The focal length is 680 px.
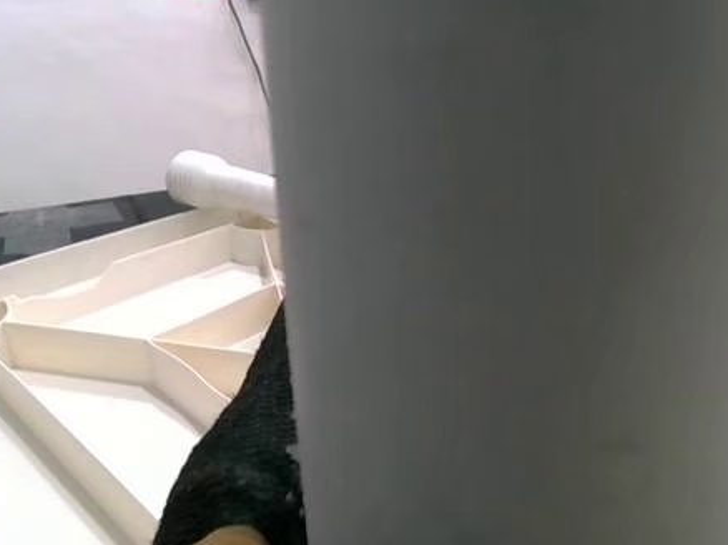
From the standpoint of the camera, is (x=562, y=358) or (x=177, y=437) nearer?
(x=562, y=358)

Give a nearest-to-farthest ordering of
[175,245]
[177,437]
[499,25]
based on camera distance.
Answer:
1. [499,25]
2. [177,437]
3. [175,245]

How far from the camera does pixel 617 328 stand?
4.8cm

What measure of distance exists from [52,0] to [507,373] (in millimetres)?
996

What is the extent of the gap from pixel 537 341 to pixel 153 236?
1.746 ft

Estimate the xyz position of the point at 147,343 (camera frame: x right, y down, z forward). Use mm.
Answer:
(-125, 40, 392)

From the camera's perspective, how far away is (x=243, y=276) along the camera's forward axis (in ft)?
1.727

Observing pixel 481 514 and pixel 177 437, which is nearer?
pixel 481 514

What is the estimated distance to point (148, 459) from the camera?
33.7 cm

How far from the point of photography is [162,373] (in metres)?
0.383

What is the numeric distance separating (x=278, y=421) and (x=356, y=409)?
1.5 cm

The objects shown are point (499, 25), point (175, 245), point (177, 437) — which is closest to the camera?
point (499, 25)

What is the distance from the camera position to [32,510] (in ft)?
0.975

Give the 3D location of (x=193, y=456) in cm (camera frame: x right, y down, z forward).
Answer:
(-1.7, 1.9, 6.9)

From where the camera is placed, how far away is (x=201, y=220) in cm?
55.3

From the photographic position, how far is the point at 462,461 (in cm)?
5.5

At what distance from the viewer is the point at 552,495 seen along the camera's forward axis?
55 millimetres

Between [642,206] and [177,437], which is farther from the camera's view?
[177,437]

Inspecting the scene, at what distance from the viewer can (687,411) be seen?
0.051 m

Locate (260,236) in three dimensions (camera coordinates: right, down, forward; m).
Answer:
(-0.080, -0.028, 0.518)

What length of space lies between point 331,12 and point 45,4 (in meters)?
0.985

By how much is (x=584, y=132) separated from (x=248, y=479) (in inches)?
1.78
